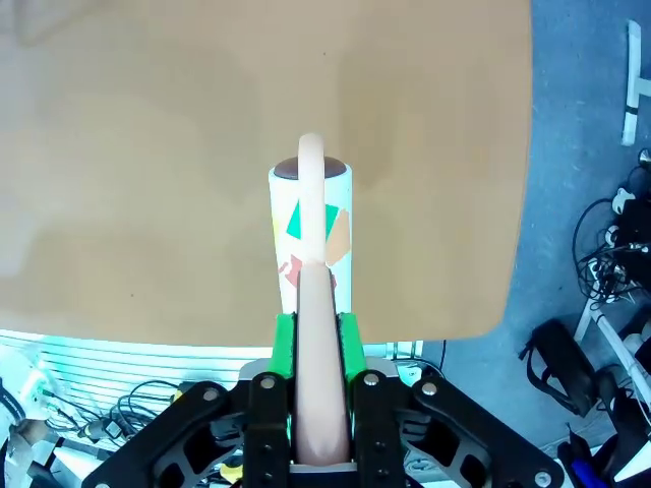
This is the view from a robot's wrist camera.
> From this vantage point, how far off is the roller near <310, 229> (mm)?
171 mm
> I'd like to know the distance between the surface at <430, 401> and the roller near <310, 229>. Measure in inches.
3.8 in
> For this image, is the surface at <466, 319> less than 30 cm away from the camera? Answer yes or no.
no
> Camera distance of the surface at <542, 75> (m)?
0.926 m
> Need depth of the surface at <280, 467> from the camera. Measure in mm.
79 mm
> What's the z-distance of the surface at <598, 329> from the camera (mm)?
1453 mm
